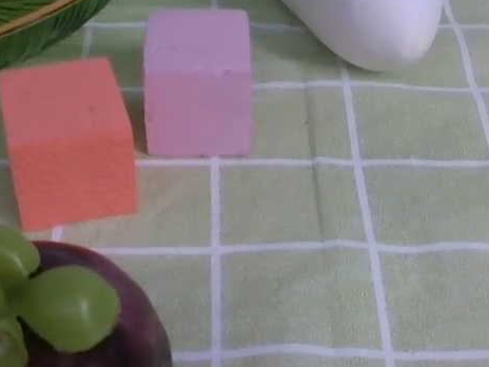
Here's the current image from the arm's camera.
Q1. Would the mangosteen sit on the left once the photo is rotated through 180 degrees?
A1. no

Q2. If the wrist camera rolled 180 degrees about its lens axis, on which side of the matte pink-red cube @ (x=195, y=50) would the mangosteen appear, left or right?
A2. right

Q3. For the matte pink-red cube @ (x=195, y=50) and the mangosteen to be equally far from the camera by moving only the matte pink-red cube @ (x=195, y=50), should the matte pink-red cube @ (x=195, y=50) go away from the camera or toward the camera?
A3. toward the camera

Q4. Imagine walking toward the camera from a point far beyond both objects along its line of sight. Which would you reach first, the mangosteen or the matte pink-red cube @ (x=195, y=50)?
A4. the matte pink-red cube

